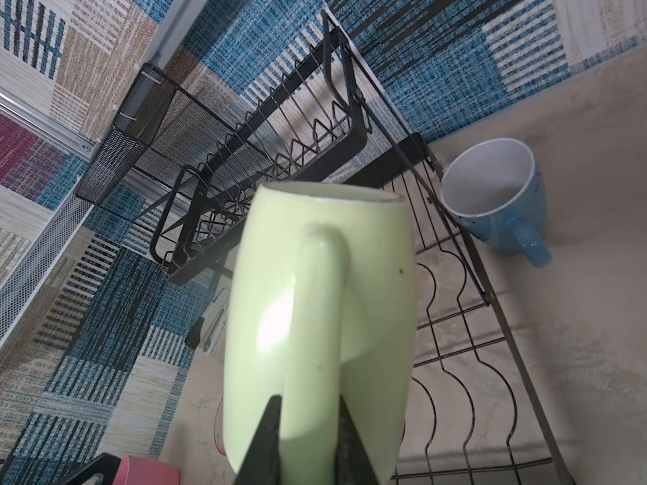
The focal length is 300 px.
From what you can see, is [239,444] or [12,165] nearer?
[239,444]

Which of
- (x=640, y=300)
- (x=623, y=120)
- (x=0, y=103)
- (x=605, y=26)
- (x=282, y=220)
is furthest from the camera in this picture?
(x=0, y=103)

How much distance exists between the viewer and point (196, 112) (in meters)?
0.580

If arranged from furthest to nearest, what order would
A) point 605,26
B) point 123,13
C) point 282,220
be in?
point 123,13 → point 605,26 → point 282,220

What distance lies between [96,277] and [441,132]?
0.795m

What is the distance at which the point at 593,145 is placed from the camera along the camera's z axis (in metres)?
0.352

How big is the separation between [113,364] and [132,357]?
4.2cm

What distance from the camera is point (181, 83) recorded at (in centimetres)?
53.8

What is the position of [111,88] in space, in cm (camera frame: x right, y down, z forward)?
(-40.8, -27.6, 55.9)

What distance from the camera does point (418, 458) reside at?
32.1cm

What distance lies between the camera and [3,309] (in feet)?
1.734

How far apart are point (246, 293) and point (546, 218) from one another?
35.0 cm

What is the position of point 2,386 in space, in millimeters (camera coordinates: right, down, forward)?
(-616, 257, 546)

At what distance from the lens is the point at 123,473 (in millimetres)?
527

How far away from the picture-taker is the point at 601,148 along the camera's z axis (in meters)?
0.346

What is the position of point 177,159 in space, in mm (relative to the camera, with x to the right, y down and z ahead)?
(-344, -182, 695)

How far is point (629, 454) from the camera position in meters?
0.238

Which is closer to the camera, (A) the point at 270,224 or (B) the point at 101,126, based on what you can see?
(A) the point at 270,224

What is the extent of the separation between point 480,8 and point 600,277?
0.320 m

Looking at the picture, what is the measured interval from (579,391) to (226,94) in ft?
1.982

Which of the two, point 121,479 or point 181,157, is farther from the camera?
point 181,157

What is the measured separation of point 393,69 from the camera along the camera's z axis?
0.468 meters

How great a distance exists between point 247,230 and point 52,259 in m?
0.719
